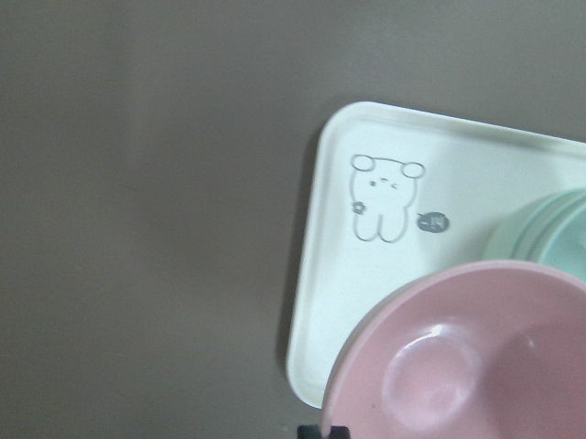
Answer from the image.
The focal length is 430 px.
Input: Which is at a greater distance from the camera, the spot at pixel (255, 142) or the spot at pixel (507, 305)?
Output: The spot at pixel (255, 142)
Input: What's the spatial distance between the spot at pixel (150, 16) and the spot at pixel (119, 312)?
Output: 189 millimetres
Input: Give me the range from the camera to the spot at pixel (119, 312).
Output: 273 millimetres
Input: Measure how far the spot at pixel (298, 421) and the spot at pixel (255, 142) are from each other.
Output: 202 millimetres
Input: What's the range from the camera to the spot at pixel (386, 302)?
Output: 175 millimetres
